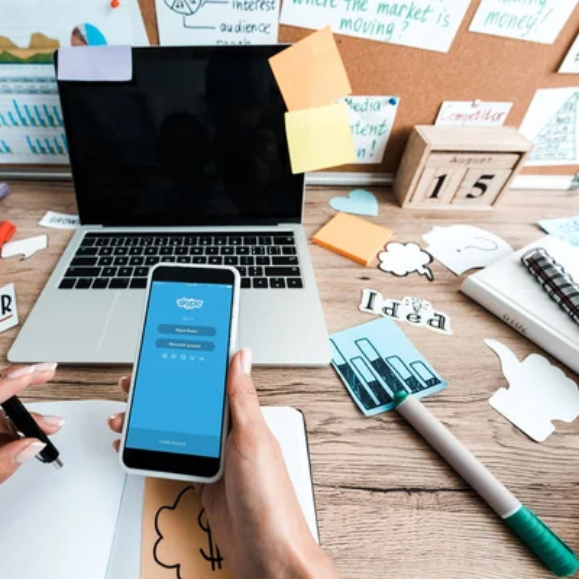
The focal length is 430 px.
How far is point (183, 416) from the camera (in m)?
0.310
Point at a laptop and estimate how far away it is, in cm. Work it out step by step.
Location: (180, 206)
Endpoints: (130, 362), (220, 47)
Span in the image = √((220 - 130)² + (362 - 47)²) = 328 px
True span ≈ 33.9 cm
Depth = focal length × true span / span in the image = 430 × 33.9 / 328 = 44.4 cm
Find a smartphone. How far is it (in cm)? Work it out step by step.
Location: (181, 374)
Endpoints: (167, 478), (199, 267)
Span in the image = √((199 - 167)² + (478 - 267)²) = 213 px
True span ≈ 15.8 cm
Depth = focal length × true span / span in the image = 430 × 15.8 / 213 = 31.9 cm
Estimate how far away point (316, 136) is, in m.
0.449
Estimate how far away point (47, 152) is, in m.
0.564
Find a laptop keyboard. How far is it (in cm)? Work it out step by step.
Location: (183, 249)
Endpoints: (70, 264), (296, 255)
Span in the image = √((296 - 70)² + (264 - 255)²) = 226 px
True span ≈ 23.3 cm
Depth = focal length × true span / span in the image = 430 × 23.3 / 226 = 44.3 cm
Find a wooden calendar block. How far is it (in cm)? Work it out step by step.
Location: (459, 165)
Endpoints: (394, 181), (531, 148)
Span in the image = √((531 - 394)² + (181 - 148)²) = 141 px
True span ≈ 16.1 cm
Depth = focal length × true span / span in the image = 430 × 16.1 / 141 = 49.1 cm
